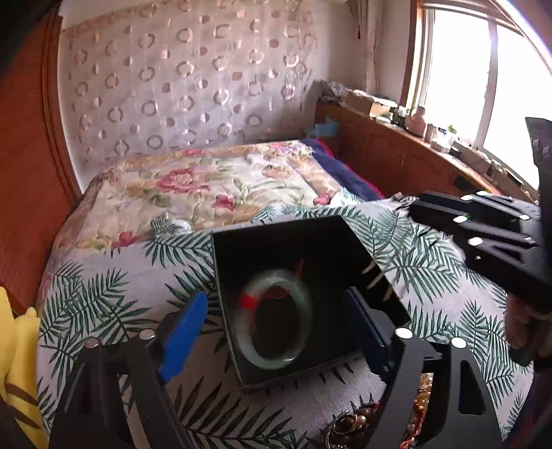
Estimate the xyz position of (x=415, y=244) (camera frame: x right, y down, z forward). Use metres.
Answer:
(0.209, 0.013, 0.268)

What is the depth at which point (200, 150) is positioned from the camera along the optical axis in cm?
115.8

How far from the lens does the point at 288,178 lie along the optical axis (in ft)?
3.141

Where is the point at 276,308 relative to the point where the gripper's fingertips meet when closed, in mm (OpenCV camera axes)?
(1, 31, 54)

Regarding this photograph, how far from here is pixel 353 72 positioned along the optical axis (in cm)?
155.8

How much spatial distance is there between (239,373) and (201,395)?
2.62 inches

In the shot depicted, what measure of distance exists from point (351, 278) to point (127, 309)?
0.227 m

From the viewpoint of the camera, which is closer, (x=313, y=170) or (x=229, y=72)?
(x=313, y=170)

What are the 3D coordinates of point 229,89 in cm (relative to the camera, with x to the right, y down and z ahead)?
(-40.2, -126.1, 149.1)

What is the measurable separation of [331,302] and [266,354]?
0.254 feet

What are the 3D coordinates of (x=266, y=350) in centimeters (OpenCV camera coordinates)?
(-0.7, 9.5, 15.7)

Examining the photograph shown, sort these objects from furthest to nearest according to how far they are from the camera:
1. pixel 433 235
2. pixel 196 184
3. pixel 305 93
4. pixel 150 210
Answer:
1. pixel 305 93
2. pixel 196 184
3. pixel 150 210
4. pixel 433 235

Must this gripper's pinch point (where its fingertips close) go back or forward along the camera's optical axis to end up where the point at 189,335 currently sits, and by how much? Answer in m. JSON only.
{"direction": "back", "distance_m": 0.052}

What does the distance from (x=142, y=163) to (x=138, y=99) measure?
83.7 centimetres

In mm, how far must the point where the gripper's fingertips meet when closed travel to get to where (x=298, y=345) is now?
69

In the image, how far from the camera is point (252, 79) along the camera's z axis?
148.8 cm

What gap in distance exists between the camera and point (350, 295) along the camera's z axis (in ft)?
0.336

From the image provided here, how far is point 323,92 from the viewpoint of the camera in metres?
1.748

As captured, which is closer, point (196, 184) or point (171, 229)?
point (171, 229)

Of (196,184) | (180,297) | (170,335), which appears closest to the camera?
(170,335)

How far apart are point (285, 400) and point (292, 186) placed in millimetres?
844

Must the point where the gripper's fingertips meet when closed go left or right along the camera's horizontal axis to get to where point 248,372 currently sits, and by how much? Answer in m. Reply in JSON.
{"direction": "left", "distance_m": 0.021}

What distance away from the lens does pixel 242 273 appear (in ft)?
0.652

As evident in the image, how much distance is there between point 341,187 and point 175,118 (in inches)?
59.29

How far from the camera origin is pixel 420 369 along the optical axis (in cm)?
4.7

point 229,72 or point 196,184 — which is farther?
point 229,72

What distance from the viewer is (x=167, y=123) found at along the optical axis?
147.0 cm
